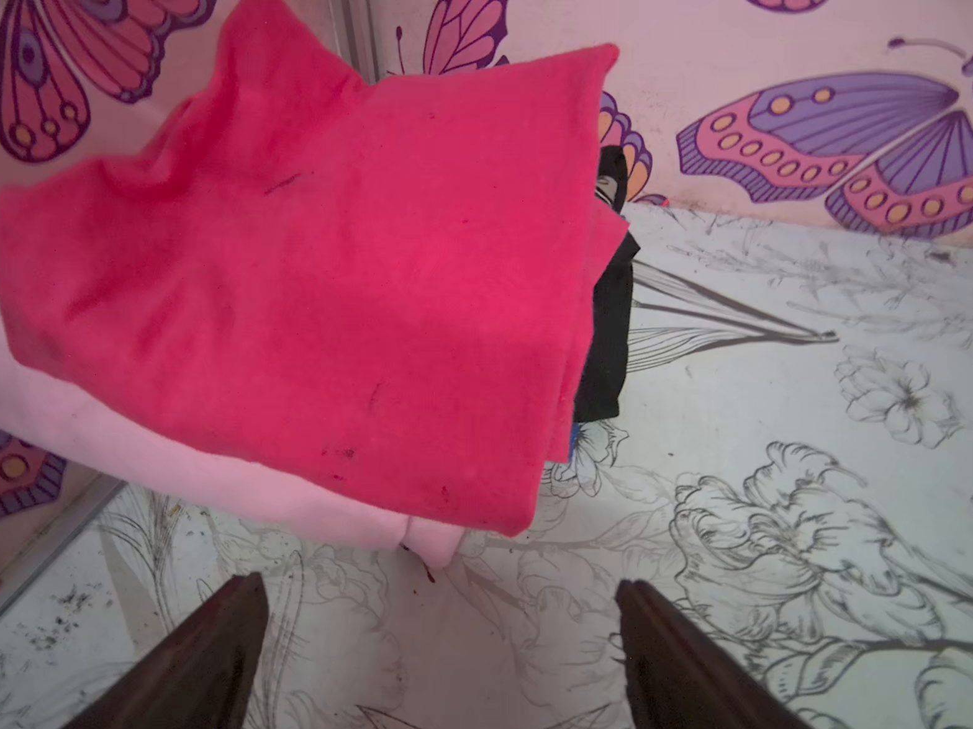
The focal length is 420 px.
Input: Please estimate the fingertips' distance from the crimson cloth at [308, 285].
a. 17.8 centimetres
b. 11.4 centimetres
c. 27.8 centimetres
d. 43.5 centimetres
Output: b
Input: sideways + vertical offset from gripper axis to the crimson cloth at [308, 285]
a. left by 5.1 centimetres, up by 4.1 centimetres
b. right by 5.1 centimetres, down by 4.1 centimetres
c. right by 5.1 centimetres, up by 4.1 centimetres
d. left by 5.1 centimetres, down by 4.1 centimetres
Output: a
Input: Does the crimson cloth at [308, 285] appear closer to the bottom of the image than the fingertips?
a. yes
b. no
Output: b
